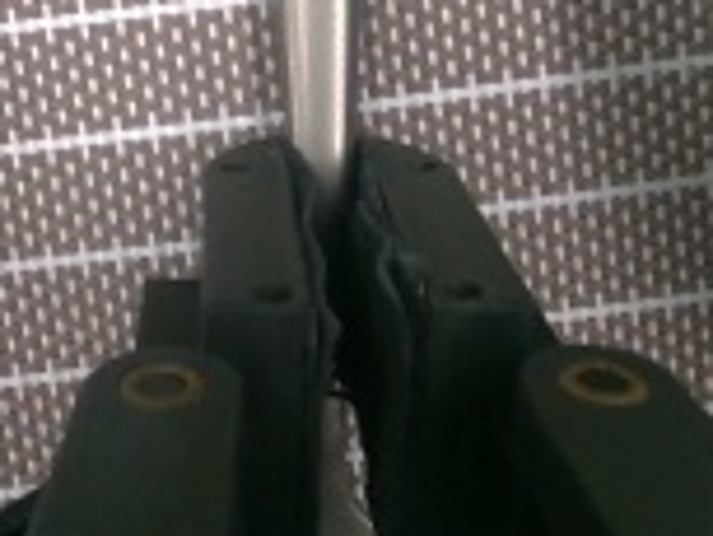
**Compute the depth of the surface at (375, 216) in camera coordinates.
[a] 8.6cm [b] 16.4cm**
[a]

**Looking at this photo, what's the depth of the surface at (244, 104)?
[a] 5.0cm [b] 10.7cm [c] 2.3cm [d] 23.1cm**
[b]

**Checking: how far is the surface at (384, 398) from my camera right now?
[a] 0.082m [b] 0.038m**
[a]

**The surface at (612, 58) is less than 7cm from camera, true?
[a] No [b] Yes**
[a]

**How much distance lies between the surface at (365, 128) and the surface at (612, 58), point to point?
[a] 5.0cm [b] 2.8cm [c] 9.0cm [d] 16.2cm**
[b]

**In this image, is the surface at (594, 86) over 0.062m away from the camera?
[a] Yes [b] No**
[a]

